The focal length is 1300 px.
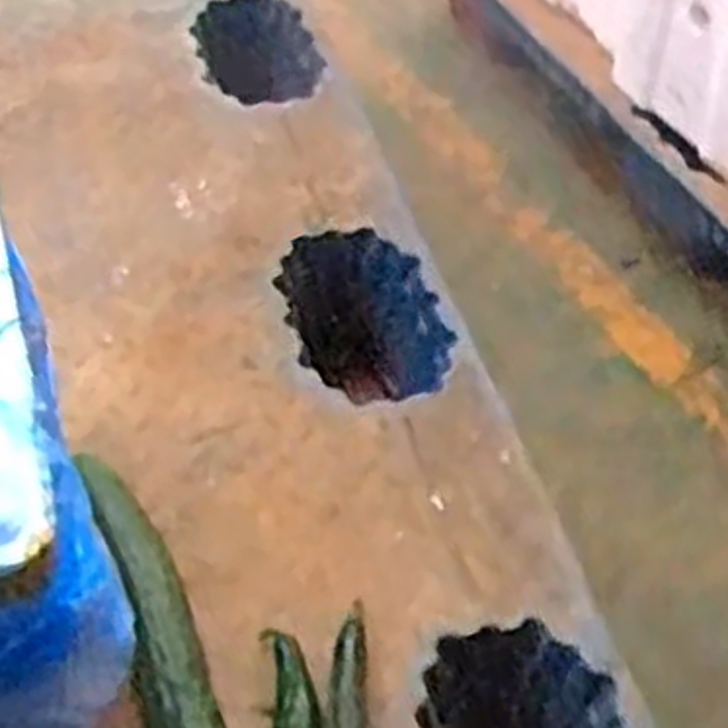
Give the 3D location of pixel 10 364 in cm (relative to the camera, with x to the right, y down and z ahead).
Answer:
(-19.2, 0.0, 69.2)

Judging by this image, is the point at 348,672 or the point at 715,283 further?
the point at 715,283

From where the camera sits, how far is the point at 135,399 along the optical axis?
1.021 meters

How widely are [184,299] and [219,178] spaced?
197 millimetres

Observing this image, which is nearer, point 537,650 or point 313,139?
point 537,650

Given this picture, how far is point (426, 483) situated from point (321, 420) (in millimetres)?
98

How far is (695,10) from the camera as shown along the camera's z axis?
1.319 m

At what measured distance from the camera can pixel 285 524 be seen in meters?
0.945

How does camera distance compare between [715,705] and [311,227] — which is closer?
[715,705]

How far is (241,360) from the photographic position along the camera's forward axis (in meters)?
1.075

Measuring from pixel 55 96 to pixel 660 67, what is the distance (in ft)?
2.103

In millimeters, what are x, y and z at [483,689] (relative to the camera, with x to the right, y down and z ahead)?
(85, 234, 950)

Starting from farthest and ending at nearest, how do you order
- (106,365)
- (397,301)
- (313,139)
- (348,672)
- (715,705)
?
1. (313,139)
2. (397,301)
3. (106,365)
4. (715,705)
5. (348,672)

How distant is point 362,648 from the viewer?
884 mm

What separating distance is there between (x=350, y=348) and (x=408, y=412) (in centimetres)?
9.0

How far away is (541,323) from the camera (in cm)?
131.3

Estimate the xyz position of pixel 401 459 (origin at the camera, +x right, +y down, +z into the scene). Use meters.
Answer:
(0.029, 0.076, 1.045)

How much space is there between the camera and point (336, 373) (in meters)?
1.138

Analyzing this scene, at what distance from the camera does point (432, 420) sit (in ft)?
3.557

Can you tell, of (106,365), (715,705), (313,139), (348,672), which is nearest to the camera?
(348,672)

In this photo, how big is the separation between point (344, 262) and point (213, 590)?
0.420 m

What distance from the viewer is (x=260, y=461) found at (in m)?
0.981

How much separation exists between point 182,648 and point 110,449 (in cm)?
19.4
